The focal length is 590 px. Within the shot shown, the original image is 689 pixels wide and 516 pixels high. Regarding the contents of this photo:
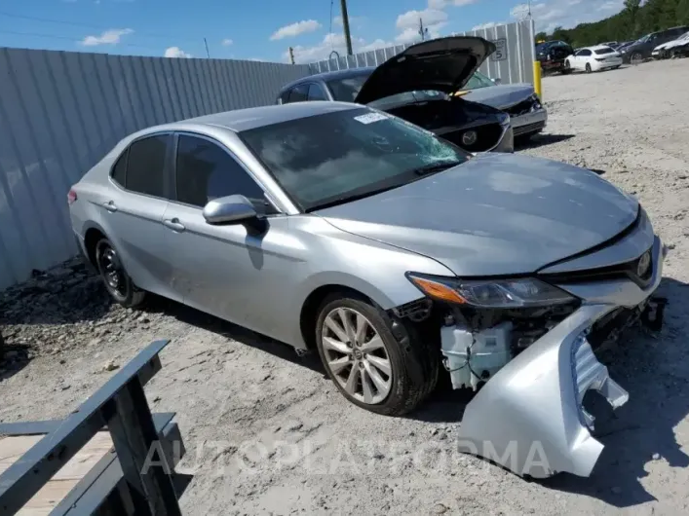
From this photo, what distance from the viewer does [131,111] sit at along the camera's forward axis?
8583mm

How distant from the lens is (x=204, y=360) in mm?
4235

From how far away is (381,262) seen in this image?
2.81 metres

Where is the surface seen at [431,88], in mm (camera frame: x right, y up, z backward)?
(1019, 1999, -6976)

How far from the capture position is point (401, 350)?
2823 millimetres

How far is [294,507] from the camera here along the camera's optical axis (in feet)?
8.68

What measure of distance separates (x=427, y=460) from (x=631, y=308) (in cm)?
120

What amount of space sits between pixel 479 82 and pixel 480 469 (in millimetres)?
9291

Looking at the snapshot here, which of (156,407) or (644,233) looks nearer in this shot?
(644,233)

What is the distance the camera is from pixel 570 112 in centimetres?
1422

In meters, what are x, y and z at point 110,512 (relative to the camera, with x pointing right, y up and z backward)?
(-0.61, -0.66, -1.55)

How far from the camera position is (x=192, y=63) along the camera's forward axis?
1083 cm

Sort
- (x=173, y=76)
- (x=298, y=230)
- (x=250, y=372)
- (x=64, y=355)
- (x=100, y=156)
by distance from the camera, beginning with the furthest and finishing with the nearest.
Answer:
1. (x=173, y=76)
2. (x=100, y=156)
3. (x=64, y=355)
4. (x=250, y=372)
5. (x=298, y=230)

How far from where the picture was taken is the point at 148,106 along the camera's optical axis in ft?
29.8

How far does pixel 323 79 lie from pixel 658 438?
728cm

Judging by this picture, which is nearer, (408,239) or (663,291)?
(408,239)

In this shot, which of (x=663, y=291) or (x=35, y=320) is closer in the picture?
(x=663, y=291)

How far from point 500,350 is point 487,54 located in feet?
14.7

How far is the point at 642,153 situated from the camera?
797 centimetres

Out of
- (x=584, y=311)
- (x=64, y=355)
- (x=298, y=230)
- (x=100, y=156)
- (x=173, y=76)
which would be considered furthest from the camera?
(x=173, y=76)

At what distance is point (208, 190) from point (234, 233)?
50cm

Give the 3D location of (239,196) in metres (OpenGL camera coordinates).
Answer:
(-0.59, 0.35, -3.35)

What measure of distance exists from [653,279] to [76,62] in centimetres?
723
